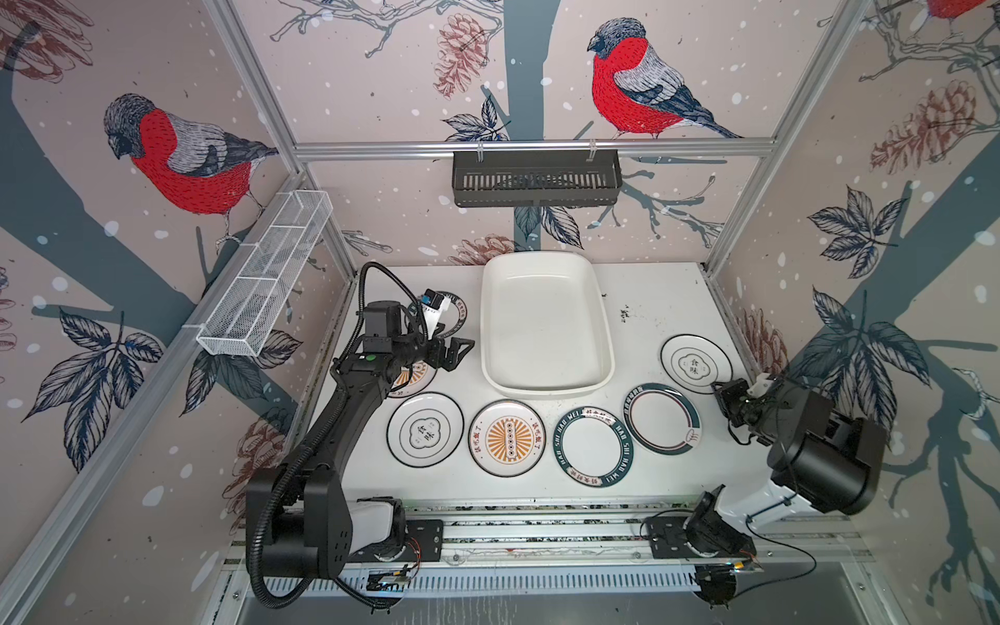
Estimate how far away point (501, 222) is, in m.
1.149
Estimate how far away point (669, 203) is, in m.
1.100
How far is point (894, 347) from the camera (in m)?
0.655
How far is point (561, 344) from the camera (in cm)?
103.5
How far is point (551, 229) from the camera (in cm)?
118.0
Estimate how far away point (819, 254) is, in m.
0.806
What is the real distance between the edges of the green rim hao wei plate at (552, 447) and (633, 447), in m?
0.182
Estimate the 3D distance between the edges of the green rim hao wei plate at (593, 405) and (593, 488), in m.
0.180
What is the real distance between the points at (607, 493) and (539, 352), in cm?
36.8
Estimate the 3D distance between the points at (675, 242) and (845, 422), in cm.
78.1
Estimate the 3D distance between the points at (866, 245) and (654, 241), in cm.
55.4
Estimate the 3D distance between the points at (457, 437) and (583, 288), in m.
0.572
